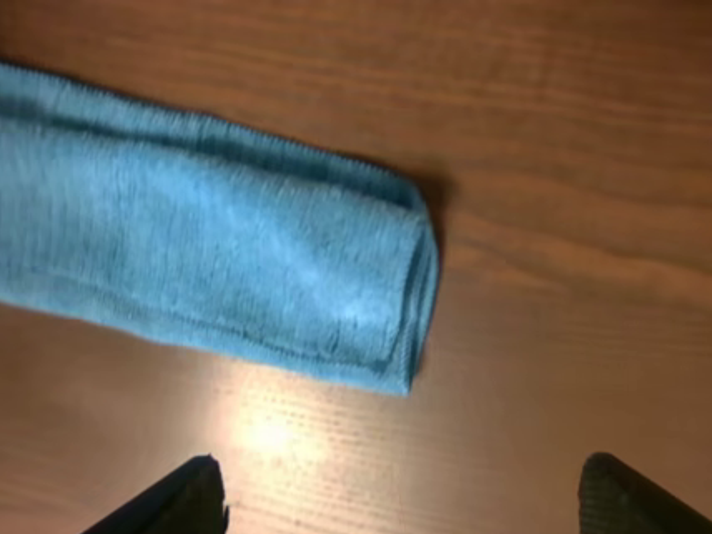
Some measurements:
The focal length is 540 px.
Please report the distance between the fingertips and the cloth near (x=75, y=202). No need to be exact.
It's 0.26m.
